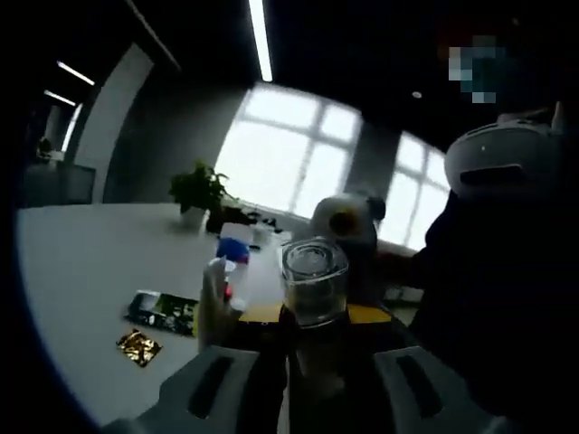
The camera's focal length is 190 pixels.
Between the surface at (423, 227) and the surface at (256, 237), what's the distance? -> About 266 cm
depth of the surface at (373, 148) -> About 248 cm
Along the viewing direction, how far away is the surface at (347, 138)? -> About 248 cm
